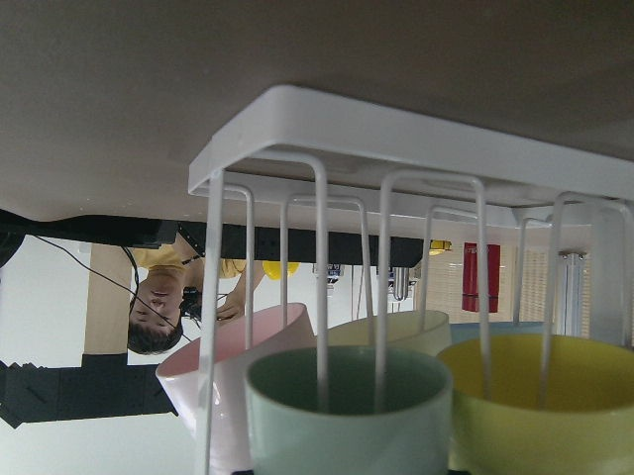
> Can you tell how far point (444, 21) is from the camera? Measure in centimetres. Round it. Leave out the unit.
8
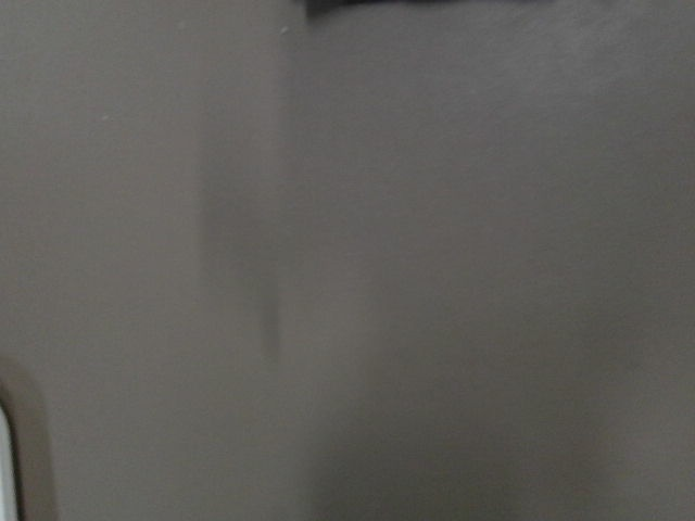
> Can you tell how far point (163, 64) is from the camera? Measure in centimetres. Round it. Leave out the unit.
23
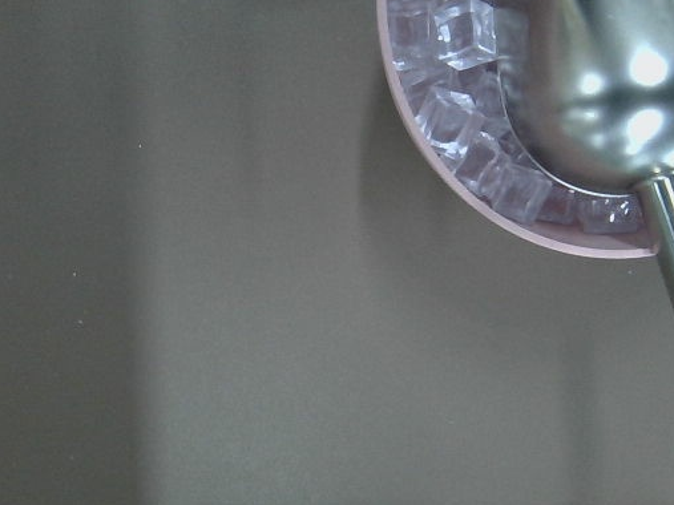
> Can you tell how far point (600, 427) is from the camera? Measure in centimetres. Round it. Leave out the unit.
35
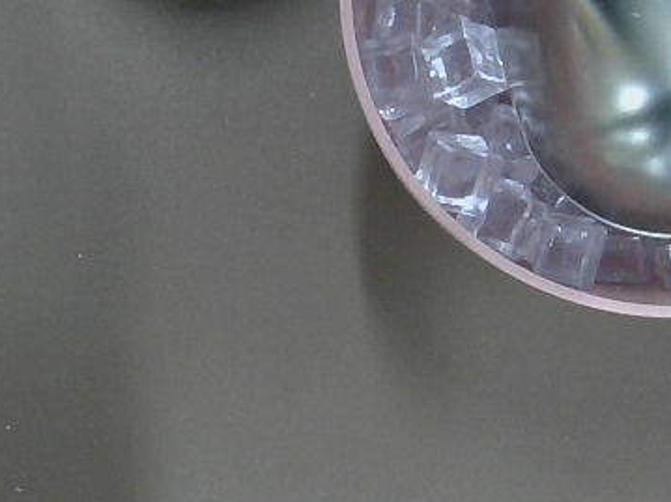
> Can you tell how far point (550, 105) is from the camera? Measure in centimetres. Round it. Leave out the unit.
29
